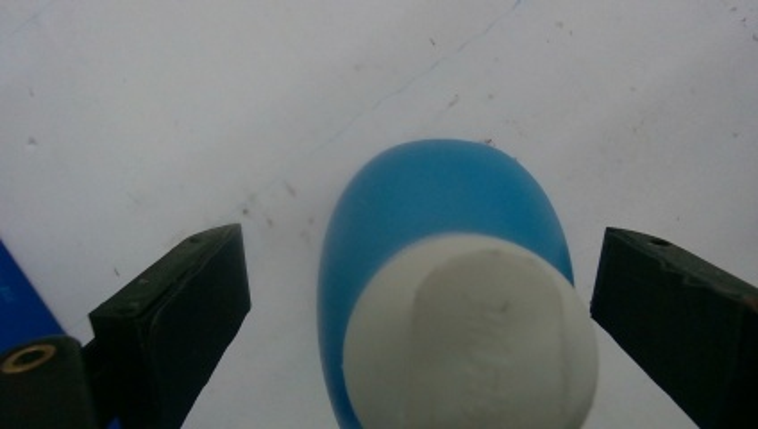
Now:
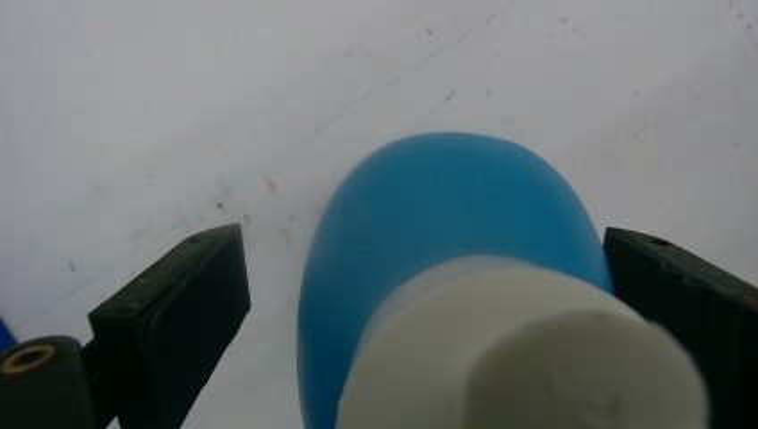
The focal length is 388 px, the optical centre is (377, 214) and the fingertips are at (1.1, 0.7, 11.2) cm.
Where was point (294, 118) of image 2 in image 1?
[309, 129]
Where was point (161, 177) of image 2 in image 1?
[192, 188]
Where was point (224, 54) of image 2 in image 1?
[244, 72]
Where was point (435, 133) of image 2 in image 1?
[432, 138]
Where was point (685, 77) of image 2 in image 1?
[682, 72]
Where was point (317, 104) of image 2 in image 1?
[330, 114]
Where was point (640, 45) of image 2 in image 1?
[636, 43]
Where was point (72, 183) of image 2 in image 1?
[113, 195]
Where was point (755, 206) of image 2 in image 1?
[757, 194]
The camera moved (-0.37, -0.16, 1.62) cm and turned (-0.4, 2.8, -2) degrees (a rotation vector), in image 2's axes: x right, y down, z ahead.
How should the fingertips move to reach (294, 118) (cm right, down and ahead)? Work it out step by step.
Match in image 1: (309, 129)
Lens distortion: small
Corrected for the turn = (309, 129) rotated by (0.4, -2.8, 2) degrees = (292, 123)
Shift in y = 123 - 118 = 5 px, too small to triangulate
Depth ≈ 22.0 cm
Right of the camera = (x - centre x) · depth / focal length = (294 - 377) · 22.0 / 388 = -4.7 cm
Down from the camera = (y - centre y) · depth / focal length = (118 - 214) · 22.0 / 388 = -5.4 cm
Offset = (right, down, depth) - fingertips = (-4.7, -5.4, 22.0) - (1.1, 0.7, 11.2) = (-5.8, -6.1, 10.8) cm
Would the fingertips close on that exact spot? no
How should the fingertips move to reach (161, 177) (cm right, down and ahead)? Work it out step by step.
Match in image 1: (192, 188)
Lens distortion: small
Corrected for the turn = (192, 188) rotated by (0.4, -2.8, 2) degrees = (169, 178)
Shift in x = 169 - 161 = 8 px, too small to triangulate
Depth ≈ 22.1 cm
Right of the camera = (x - centre x) · depth / focal length = (161 - 377) · 22.1 / 388 = -12.3 cm
Down from the camera = (y - centre y) · depth / focal length = (177 - 214) · 22.1 / 388 = -2.1 cm
Offset = (right, down, depth) - fingertips = (-12.3, -2.1, 22.1) - (1.1, 0.7, 11.2) = (-13.4, -2.8, 10.9) cm
Would the fingertips close on that exact spot? no
